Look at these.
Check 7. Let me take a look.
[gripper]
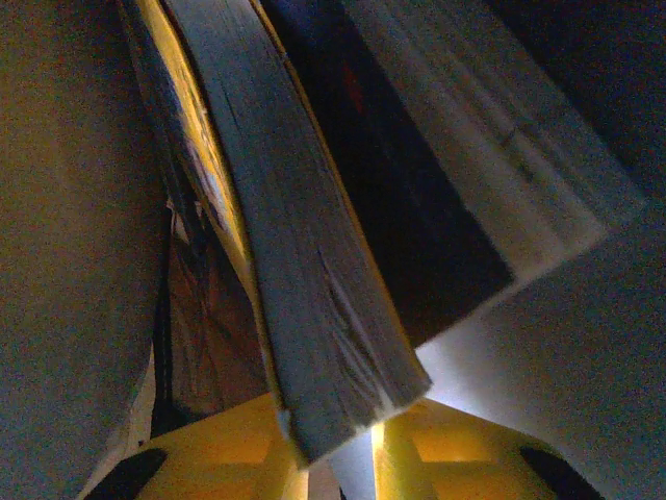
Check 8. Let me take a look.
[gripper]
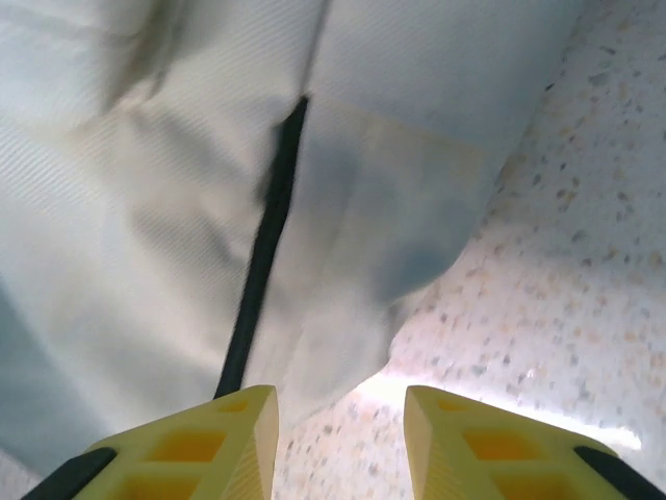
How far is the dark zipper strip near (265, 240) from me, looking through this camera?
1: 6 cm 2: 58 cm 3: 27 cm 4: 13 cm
4
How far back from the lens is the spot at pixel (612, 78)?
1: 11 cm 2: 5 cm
1
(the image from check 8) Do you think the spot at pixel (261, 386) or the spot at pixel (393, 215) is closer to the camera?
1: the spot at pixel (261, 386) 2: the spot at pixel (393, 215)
1
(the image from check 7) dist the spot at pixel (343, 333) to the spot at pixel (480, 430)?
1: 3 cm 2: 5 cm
1
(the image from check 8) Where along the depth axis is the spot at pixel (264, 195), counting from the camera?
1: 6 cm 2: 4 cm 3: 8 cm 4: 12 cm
4
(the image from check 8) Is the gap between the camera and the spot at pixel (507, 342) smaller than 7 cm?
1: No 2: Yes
1
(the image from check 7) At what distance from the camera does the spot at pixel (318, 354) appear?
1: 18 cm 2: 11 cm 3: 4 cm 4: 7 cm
4
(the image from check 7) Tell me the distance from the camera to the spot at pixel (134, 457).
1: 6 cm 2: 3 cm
1
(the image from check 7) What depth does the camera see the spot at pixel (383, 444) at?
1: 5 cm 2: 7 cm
2
